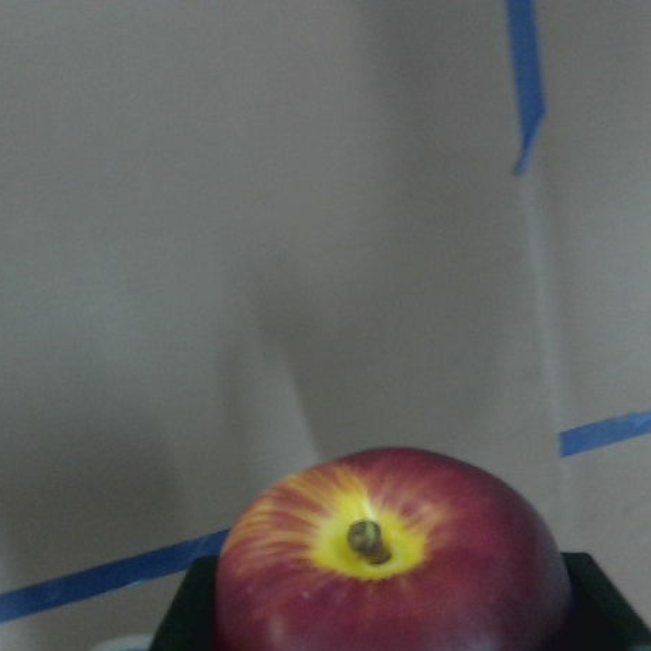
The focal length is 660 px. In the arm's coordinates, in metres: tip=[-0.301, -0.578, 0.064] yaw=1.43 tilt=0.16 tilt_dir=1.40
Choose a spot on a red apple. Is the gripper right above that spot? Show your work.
Red apple: pixel (387, 563)
Spot straight below the gripper: (388, 578)
Gap right in the image ≈ -0.005 m
Gap up in the image ≈ 0.015 m
Image right, in the arm's axes = (cos(yaw), sin(yaw)) = (cos(1.43), sin(1.43)) = (0.140, 0.990)
Image up, in the arm's axes = (-sin(yaw), cos(yaw)) = (-0.990, 0.140)
Move = gap right * image right + gap up * image up = -0.005 * (0.140, 0.990) + 0.015 * (-0.990, 0.140) = (-0.016, -0.003) m
New position = tip + move = (-0.301, -0.578) + (-0.016, -0.003) = (-0.317, -0.581) m
Distance to move = sqrt((-0.016)^2 + (-0.003)^2) = 0.016 m
Lined up (within 0.02 m)? 0.016 < 0.02, so yes
